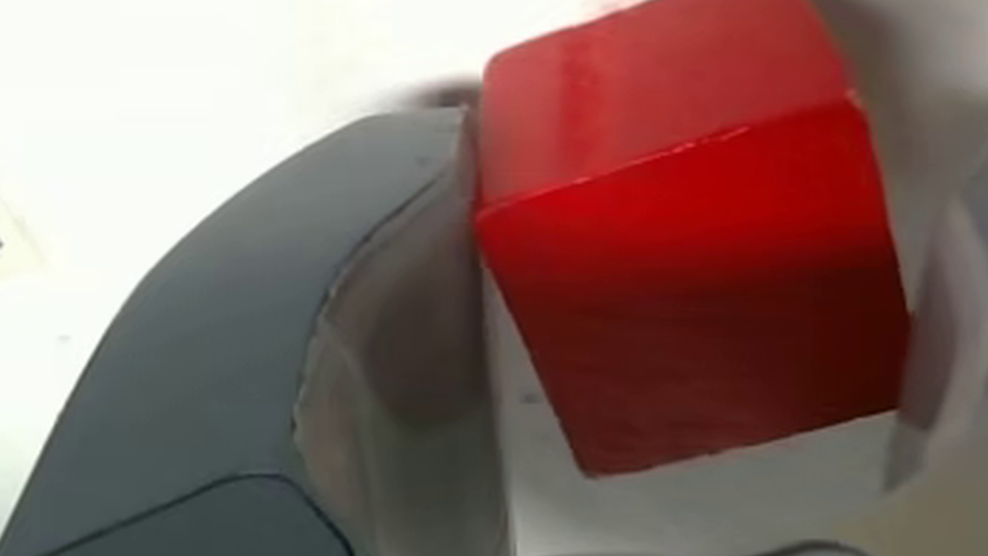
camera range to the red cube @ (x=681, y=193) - 4.3 inches
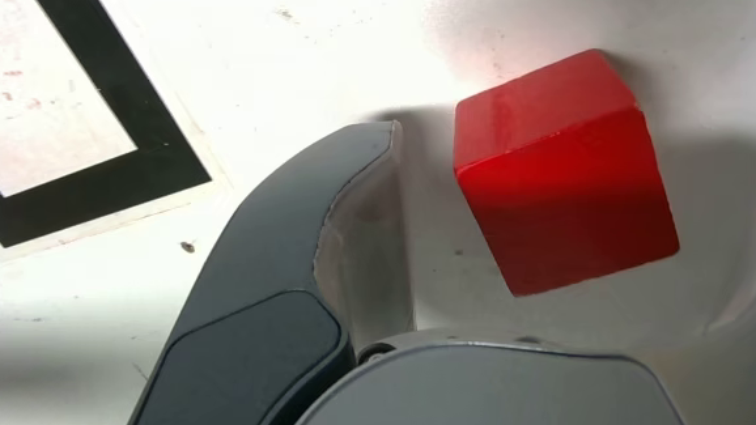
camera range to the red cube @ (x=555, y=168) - 4.2 inches
